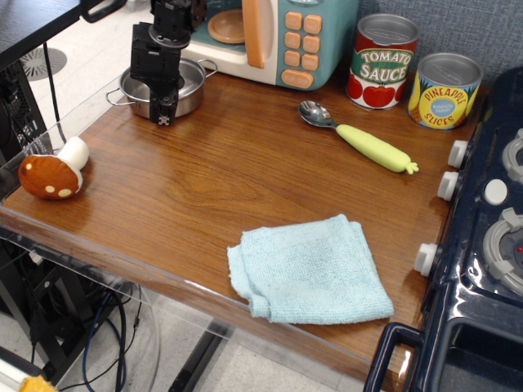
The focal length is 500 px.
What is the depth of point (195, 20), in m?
0.468
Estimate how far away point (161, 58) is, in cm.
48.5
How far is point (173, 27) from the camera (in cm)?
46.3
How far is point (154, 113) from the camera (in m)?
0.530
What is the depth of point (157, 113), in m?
0.539
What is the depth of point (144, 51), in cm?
47.8
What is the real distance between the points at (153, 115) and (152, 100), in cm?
2.2
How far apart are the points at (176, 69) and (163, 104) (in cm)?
4.2
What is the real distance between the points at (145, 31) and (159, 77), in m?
0.046
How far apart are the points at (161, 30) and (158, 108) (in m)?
0.084
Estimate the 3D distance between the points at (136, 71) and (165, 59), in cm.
3.2
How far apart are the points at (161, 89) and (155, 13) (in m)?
0.072
